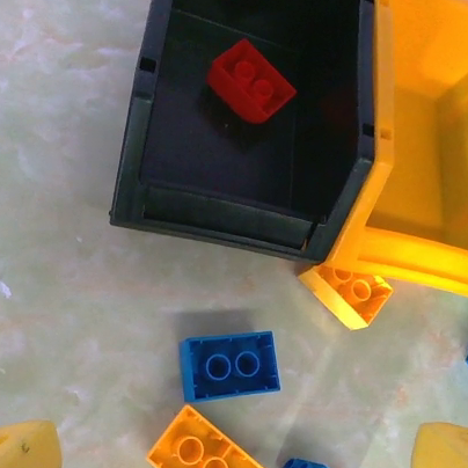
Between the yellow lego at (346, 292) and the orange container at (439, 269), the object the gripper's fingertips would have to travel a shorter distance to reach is the yellow lego.
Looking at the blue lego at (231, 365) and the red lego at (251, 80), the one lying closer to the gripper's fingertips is the blue lego.
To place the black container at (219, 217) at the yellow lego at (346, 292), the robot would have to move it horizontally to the right in the image.
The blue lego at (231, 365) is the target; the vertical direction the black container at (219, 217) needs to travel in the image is down.
